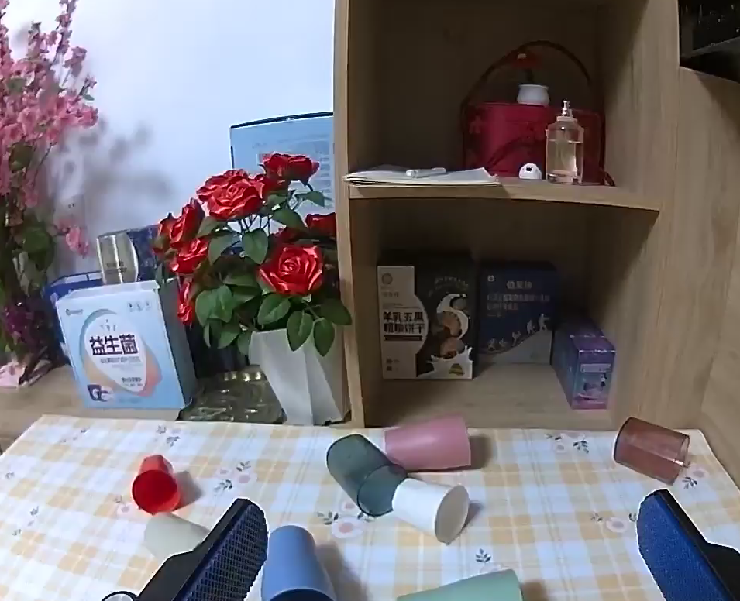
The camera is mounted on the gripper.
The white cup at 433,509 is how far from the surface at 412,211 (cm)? ~64.2 centimeters
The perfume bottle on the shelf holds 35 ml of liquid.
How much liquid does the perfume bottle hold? The perfume bottle holds 35 ml of liquid.
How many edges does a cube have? Twelve edges
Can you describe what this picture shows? Several colourful cups lie scattered on a checked tablecloth between two dark gripper fingers, with flowers, boxes and a wooden shelf unit behind them.
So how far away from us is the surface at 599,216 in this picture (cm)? ~80.6 centimeters
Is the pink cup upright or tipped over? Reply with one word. Tipped
